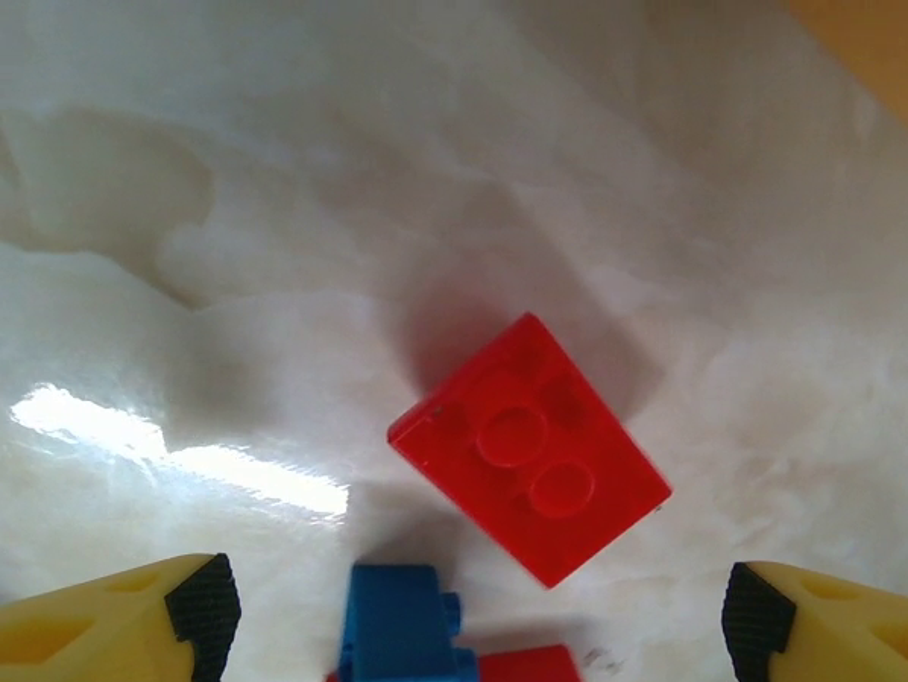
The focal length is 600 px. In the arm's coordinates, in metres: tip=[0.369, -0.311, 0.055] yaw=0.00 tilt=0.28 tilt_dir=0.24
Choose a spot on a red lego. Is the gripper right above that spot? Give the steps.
Red lego: at (529, 448)
Where the gripper would land: (457, 526)
Gap right in the image ≈ 0.013 m
Gap up in the image ≈ 0.015 m
Image right, in the arm's axes = (cos(yaw), sin(yaw)) = (cos(0.00), sin(0.00)) = (1.000, 0.000)
Image up, in the arm's axes = (-sin(yaw), cos(yaw)) = (0.000, 1.000)
Move = gap right × image right + gap up × image up = 0.013 × (1.000, 0.000) + 0.015 × (0.000, 1.000) = (0.013, 0.015) m
New position = tip + move = (0.369, -0.311) + (0.013, 0.015) = (0.382, -0.296) m
Distance to move = √(0.013² + 0.015²) = 0.01985 m
Lined up (within 0.02 m)? 0.01985 < 0.02, so yes
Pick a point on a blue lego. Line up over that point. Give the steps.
Blue lego: at (398, 646)
Where the gripper would land: (457, 526)
Gap right in the image ≈ -0.012 m
Gap up in the image ≈ -0.026 m
Image right, in the arm's axes = (cos(yaw), sin(yaw)) = (cos(0.00), sin(0.00)) = (1.000, 0.000)
Image up, in the arm's axes = (-sin(yaw), cos(yaw)) = (0.000, 1.000)
Move = gap right × image right + gap up × image up = -0.012 × (1.000, 0.000) + (-0.026) × (0.000, 1.000) = (-0.012, -0.026) m
New position = tip + move = (0.369, -0.311) + (-0.012, -0.026) = (0.357, -0.337) m
Distance to move = √((-0.012)² + (-0.026)²) = 0.029 m
Lined up already (within 0.02 m)? 0.029 ≥ 0.02, so no
